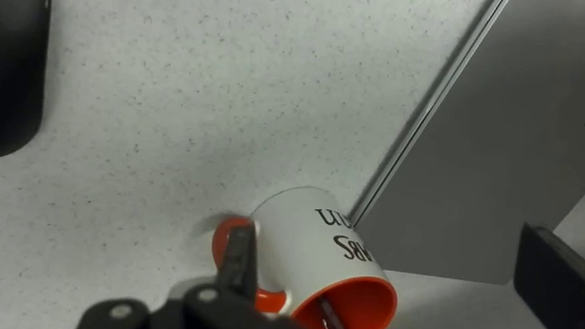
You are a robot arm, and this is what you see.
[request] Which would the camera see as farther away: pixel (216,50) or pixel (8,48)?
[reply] pixel (216,50)
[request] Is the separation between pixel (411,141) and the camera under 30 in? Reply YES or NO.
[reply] YES
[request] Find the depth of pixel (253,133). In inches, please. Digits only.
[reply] 13.1
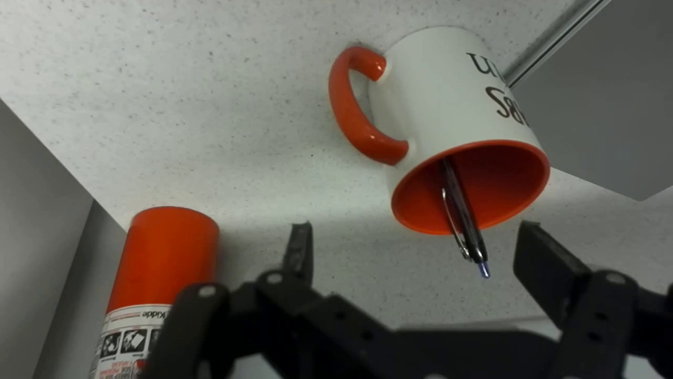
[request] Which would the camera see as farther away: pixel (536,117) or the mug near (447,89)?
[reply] pixel (536,117)
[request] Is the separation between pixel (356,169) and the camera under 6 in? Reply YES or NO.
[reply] NO
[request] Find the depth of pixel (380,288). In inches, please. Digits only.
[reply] 16.0
